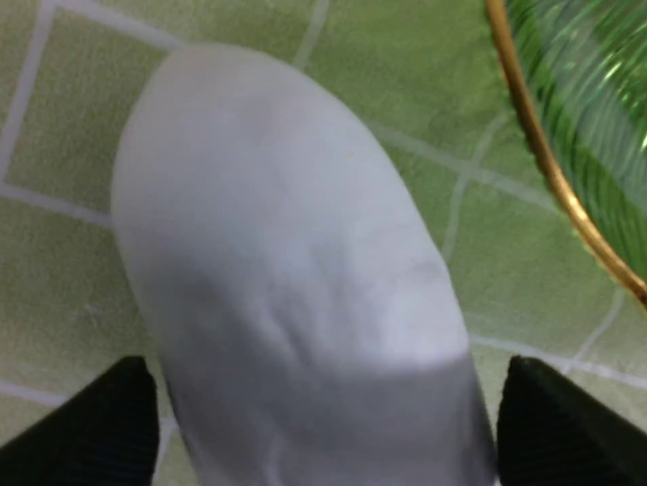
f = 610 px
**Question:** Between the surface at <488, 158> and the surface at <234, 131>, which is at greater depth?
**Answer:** the surface at <488, 158>

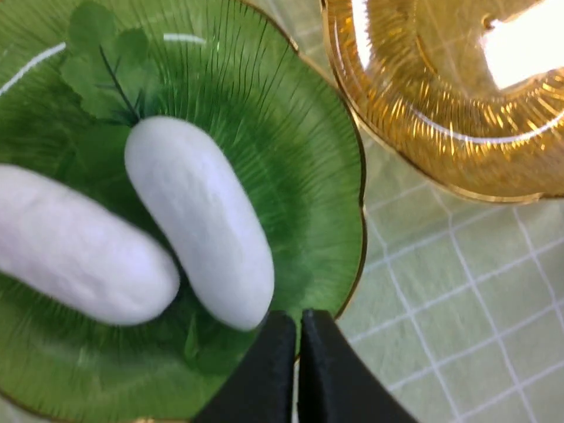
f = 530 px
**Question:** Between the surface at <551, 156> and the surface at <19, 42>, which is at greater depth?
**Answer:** the surface at <551, 156>

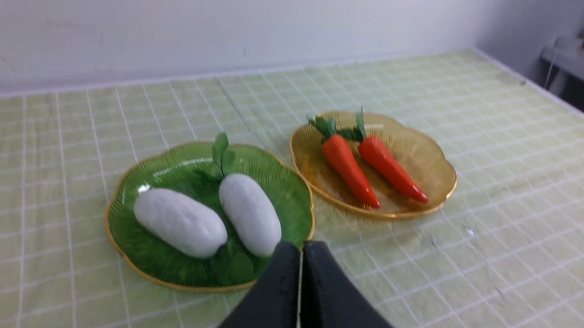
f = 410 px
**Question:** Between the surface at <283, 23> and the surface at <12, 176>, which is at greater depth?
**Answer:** the surface at <283, 23>

